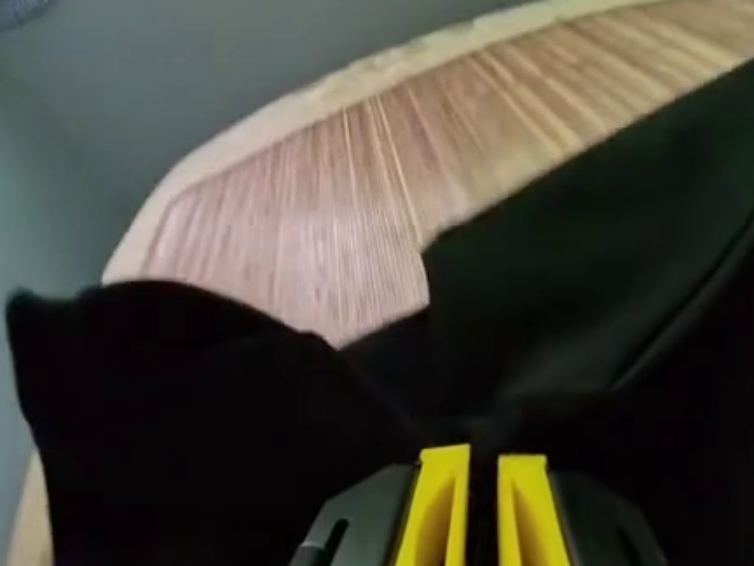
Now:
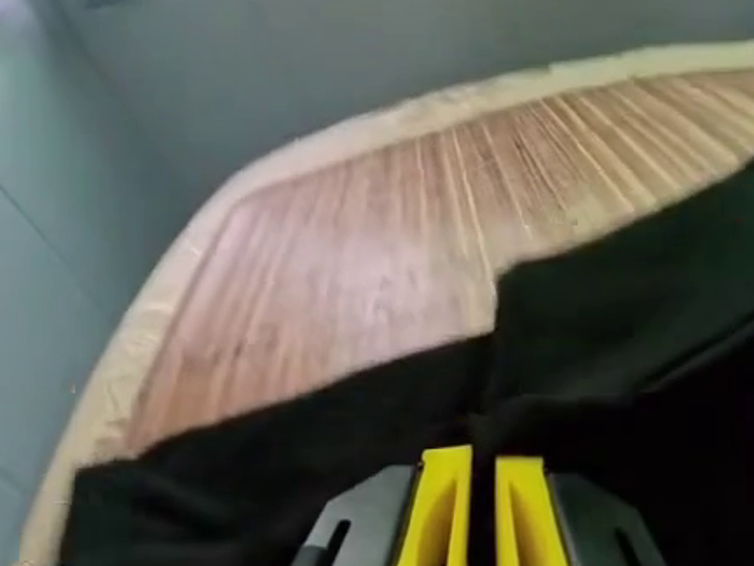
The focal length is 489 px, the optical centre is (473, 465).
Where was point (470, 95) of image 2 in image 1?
[394, 59]
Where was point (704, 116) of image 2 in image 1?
[632, 52]
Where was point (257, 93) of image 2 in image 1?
[182, 86]
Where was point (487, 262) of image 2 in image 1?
[419, 232]
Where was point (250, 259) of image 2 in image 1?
[187, 260]
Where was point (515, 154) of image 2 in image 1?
[442, 116]
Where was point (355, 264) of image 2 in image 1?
[289, 251]
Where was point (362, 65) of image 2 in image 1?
[284, 42]
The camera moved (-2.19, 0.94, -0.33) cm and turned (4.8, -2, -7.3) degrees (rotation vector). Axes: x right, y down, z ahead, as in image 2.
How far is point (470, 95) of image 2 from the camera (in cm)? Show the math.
Match in image 1: (394, 59)
Lens distortion: too large to triangulate
Estimated depth ≈ 72.5 cm
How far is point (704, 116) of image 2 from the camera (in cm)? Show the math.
Match in image 1: (632, 52)
Lens distortion: too large to triangulate
Estimated depth ≈ 50.0 cm
